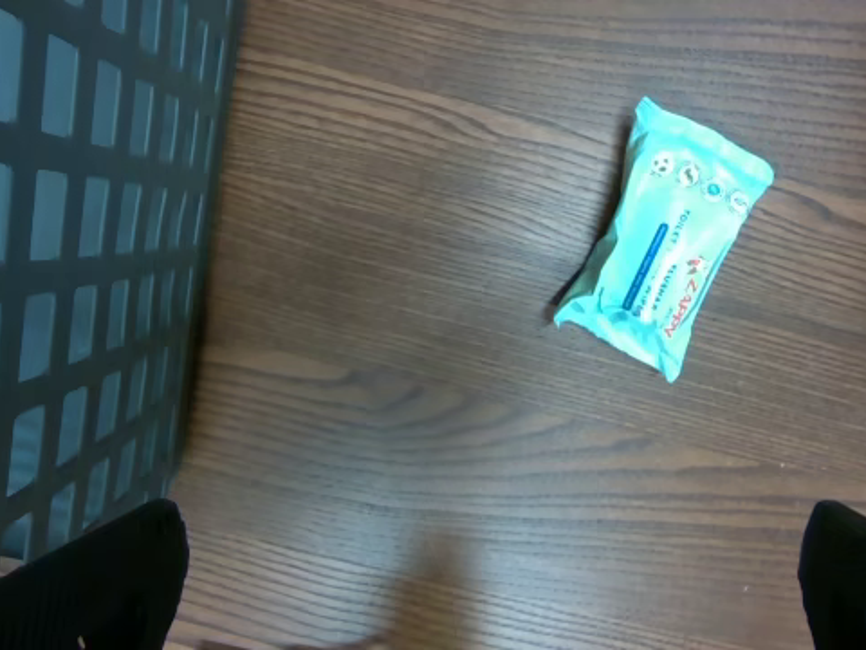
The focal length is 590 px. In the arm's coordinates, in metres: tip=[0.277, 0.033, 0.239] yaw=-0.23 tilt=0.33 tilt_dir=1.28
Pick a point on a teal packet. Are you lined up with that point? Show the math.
Teal packet: pixel (695, 183)
Where the gripper would land: (474, 330)
Gap right in the image ≈ 0.114 m
Gap up in the image ≈ 0.081 m
Image right, in the arm's axes = (cos(yaw), sin(yaw)) = (cos(-0.23), sin(-0.23)) = (0.974, -0.228)
Image up, in the arm's axes = (-sin(yaw), cos(yaw)) = (0.228, 0.974)
Move = gap right · image right + gap up · image up = 0.114 · (0.974, -0.228) + 0.081 · (0.228, 0.974) = (0.130, 0.053) m
Target = tip + move = (0.277, 0.033) + (0.130, 0.053) = (0.407, 0.086) m
Length of the move = √(0.130² + 0.053²) = 0.140 m
Lined up (within 0.02 m)? 0.140 ≥ 0.02, so no
